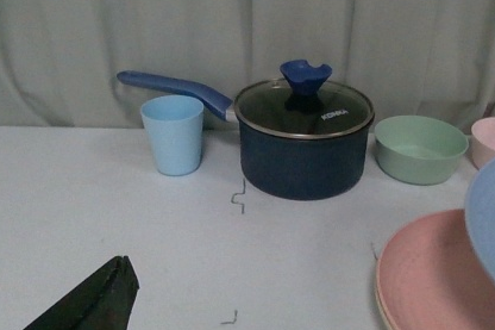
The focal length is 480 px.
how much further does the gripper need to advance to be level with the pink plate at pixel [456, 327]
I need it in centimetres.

19.2 cm.

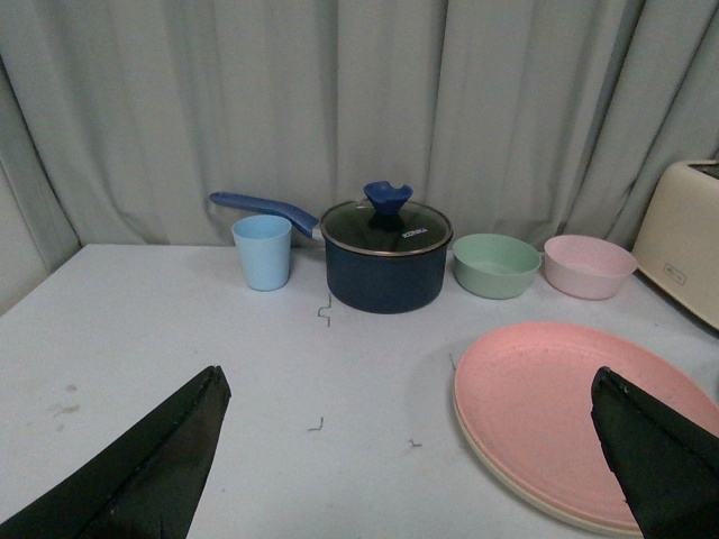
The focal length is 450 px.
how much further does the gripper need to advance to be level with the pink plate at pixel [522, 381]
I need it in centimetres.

25.7 cm.

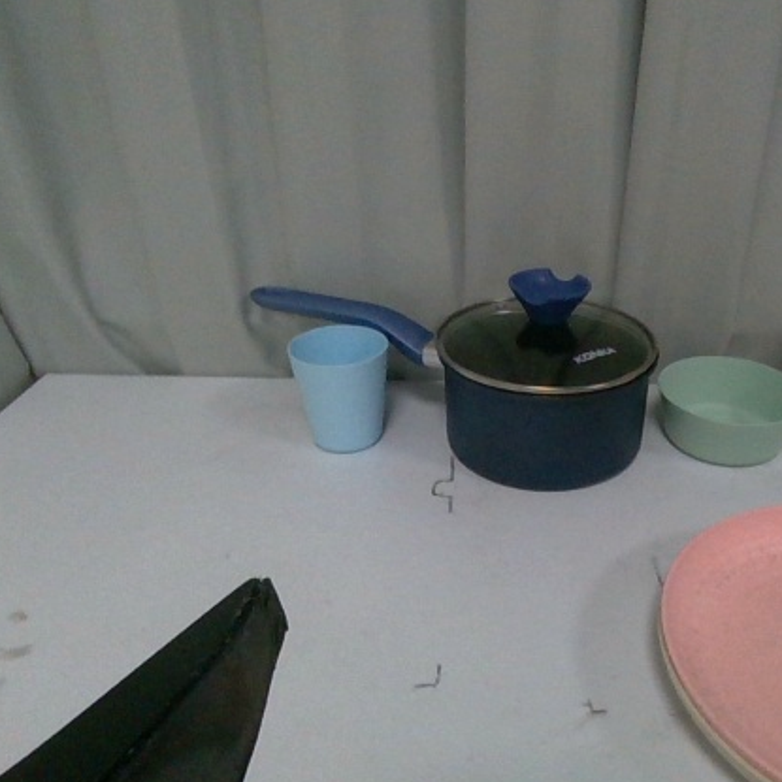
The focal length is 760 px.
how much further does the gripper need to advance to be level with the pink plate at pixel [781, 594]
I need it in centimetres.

26.5 cm.

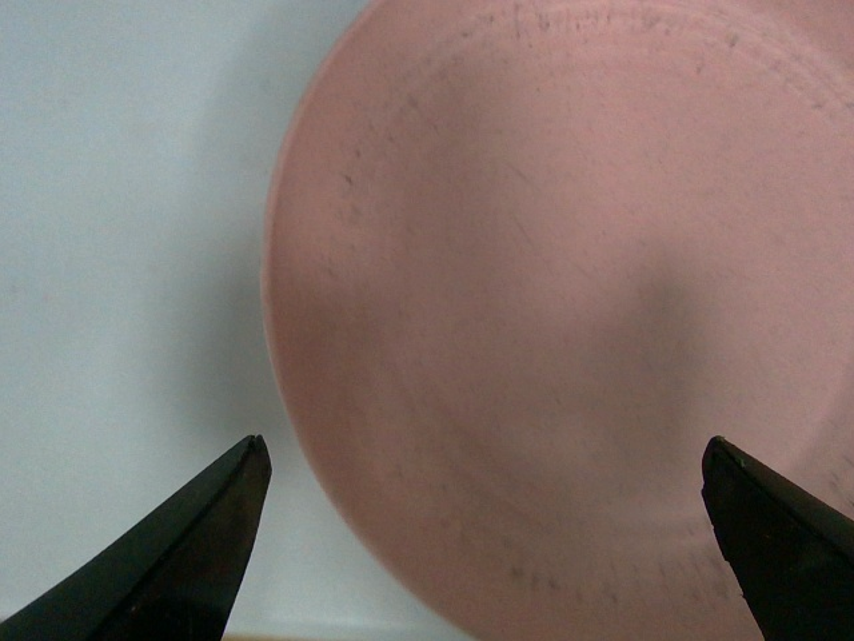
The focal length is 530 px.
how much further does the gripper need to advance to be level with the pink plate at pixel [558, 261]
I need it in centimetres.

6.9 cm.

